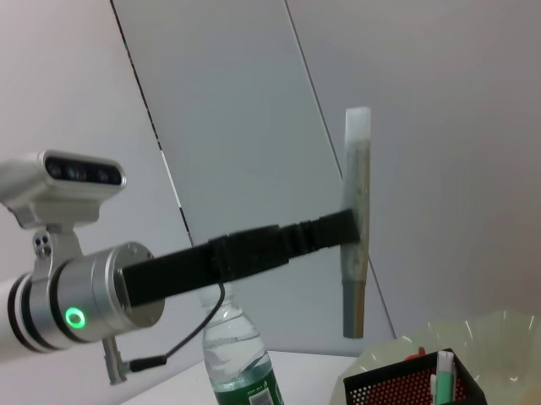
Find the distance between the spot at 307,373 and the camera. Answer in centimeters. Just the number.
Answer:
69.1
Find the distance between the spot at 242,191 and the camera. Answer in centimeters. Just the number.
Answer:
78.8
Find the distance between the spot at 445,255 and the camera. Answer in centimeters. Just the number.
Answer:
54.7
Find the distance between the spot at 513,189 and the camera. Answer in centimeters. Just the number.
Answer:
47.5
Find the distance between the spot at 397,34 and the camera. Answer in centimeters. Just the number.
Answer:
52.0
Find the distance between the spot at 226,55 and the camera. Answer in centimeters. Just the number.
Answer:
72.7
